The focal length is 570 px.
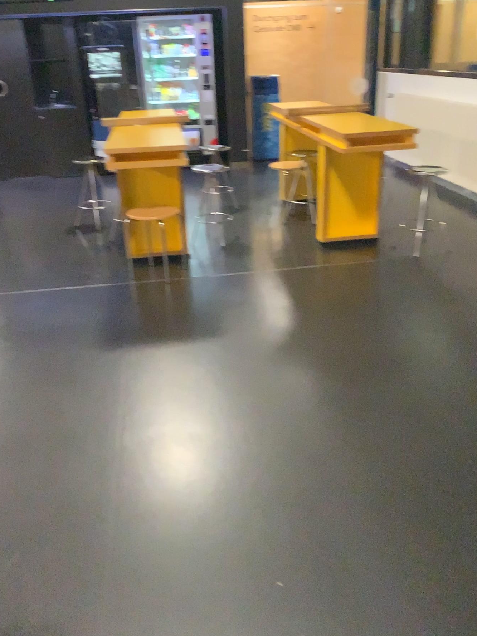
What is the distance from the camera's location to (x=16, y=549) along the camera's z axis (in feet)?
5.97

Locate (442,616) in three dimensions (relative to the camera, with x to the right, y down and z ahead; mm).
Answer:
(550, 804, 1546)

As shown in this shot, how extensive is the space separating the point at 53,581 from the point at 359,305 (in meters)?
2.28

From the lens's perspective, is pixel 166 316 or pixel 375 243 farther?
pixel 375 243

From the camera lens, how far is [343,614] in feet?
5.14

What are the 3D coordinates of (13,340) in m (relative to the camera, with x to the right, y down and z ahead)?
(-1.25, 0.12, 3.17)

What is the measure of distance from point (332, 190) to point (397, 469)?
268 cm

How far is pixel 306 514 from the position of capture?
6.24 ft

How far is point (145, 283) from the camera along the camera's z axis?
387 cm

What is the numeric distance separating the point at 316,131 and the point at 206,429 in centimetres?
258

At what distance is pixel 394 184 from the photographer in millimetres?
4778

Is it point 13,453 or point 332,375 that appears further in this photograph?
point 332,375

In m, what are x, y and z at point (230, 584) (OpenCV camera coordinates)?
(-0.02, 0.77, 1.67)

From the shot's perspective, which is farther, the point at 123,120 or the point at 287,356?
the point at 123,120

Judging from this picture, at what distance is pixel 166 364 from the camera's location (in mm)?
2869

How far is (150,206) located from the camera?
415 cm

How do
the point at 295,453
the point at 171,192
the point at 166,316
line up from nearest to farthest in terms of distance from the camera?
the point at 295,453 → the point at 166,316 → the point at 171,192

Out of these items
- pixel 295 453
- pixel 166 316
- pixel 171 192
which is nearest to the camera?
pixel 295 453

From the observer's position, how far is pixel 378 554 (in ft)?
5.71

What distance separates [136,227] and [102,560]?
9.62 feet

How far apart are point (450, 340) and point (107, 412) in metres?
1.76

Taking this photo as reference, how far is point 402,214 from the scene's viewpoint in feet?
15.0

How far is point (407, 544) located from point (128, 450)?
3.55 feet
